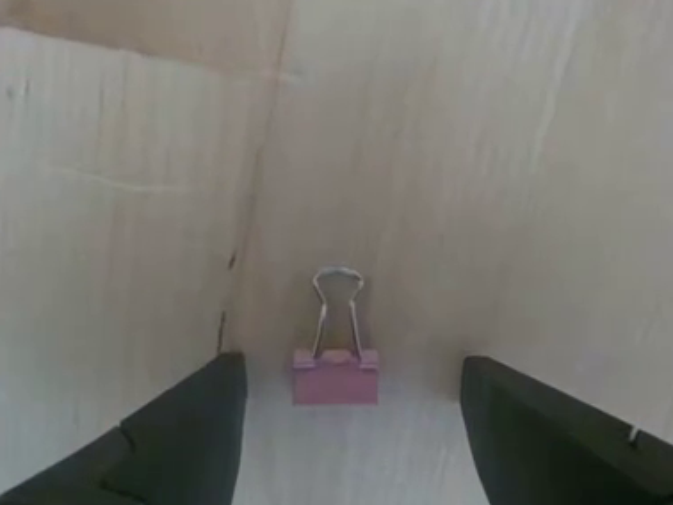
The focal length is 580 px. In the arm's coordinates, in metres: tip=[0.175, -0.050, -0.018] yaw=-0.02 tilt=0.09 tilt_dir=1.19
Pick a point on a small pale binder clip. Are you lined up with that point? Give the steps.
Small pale binder clip: at (335, 374)
Spot straight below the gripper: (344, 390)
Error right in the picture ≈ -0.003 m
Error up in the picture ≈ 0.005 m
Picture right, in the arm's axes = (cos(yaw), sin(yaw)) = (cos(-0.02), sin(-0.02)) = (1.000, -0.020)
Picture up, in the arm's axes = (-sin(yaw), cos(yaw)) = (0.020, 1.000)
Move = error right × picture right + error up × picture up = -0.003 × (1.000, -0.020) + 0.005 × (0.020, 1.000) = (-0.003, 0.005) m
New position = tip + move = (0.175, -0.050) + (-0.003, 0.005) = (0.172, -0.045) m
Distance to move = √((-0.003)² + 0.005²) = 0.006 m
Lined up (within 0.02 m)? 0.006 < 0.02, so yes
